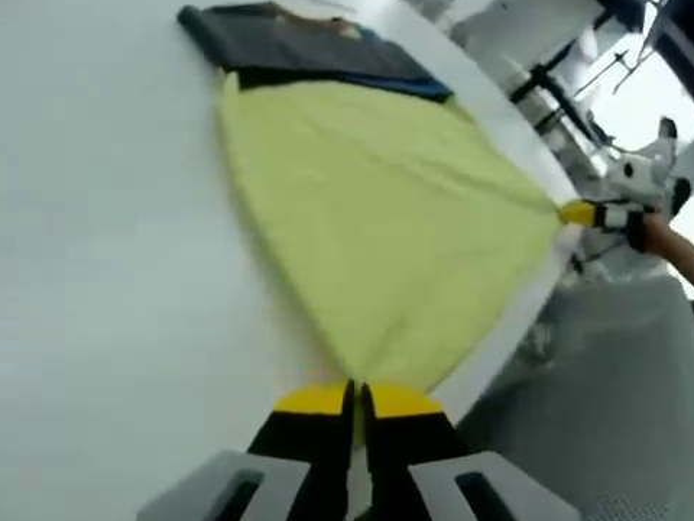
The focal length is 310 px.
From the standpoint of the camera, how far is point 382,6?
562 millimetres

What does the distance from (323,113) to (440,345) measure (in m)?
0.192

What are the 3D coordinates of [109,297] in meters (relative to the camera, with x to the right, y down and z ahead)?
(-0.107, 0.017, 0.107)

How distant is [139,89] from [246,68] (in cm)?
9.0

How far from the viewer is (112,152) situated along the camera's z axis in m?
0.131

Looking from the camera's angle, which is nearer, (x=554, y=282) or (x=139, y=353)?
(x=139, y=353)

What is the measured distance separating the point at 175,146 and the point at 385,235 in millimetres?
143

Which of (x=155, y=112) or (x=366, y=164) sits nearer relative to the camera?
(x=155, y=112)

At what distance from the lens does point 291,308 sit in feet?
0.491

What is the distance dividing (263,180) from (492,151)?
32.0 centimetres

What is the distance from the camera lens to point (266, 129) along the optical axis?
19.2 centimetres

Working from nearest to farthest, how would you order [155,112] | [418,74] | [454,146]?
[155,112] < [454,146] < [418,74]

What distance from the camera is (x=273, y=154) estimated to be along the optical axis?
0.607 feet

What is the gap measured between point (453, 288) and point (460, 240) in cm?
4.9

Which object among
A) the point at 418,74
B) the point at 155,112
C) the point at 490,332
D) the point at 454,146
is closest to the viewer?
the point at 155,112

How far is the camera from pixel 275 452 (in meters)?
0.068

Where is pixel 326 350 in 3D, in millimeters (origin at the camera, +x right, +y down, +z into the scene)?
(-11, 45, 149)

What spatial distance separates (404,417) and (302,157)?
0.167 m

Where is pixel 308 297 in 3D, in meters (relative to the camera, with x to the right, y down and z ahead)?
(-0.019, 0.018, 0.152)

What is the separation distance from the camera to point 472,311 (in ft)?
0.640

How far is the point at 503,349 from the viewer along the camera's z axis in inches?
8.32

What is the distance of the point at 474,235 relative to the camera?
0.240 metres

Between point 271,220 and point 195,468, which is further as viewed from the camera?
point 271,220
